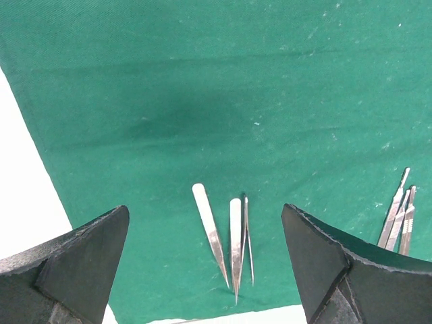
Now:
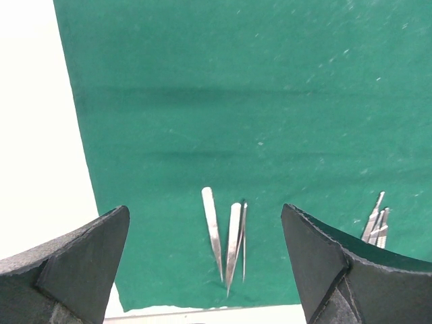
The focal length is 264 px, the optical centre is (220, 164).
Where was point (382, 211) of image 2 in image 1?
[407, 191]
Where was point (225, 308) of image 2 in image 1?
[236, 314]
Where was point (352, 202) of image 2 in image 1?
[372, 184]
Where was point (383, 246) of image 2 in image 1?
[409, 229]
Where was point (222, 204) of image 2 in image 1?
[218, 202]
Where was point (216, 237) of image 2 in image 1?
[215, 240]
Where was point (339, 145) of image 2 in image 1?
[354, 116]
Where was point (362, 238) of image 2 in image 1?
[385, 224]
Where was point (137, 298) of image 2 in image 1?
[134, 315]
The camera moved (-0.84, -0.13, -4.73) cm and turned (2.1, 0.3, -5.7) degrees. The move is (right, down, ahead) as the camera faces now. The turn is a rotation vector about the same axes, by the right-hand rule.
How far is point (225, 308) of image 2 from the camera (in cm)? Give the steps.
Match in image 1: (236, 314)
Lens distortion: small
With the camera's turn undone = (236, 314) rotated by (-2.1, -0.3, 5.7) degrees = (219, 328)
Disparity in y = 328 − 308 = 20 px
Pixels from centre = 328 − 164 = 164 px
Depth = (focal length × move down − pixels from centre × move ahead) ÷ disparity = (264 × (-0.13) − 164 × (-4.73)) ÷ 20 = (-34.32 − (-775.72)) ÷ 20 = 741.4 ÷ 20 = 37.1 cm
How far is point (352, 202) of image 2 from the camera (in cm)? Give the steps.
Match in image 1: (372, 184)
Lens distortion: small
With the camera's turn undone = (372, 184) rotated by (-2.1, -0.3, 5.7) degrees = (368, 209)
Disparity in x = 368 − 352 = 16 px
Pixels from centre = 368 − 220 = 148 px
Depth = (focal length × move right − pixels from centre × move ahead) ÷ disparity = (264 × (-0.84) − 148 × (-4.73)) ÷ 16 = (-221.76 − (-700.04)) ÷ 16 = 478.28 ÷ 16 = 29.9 cm
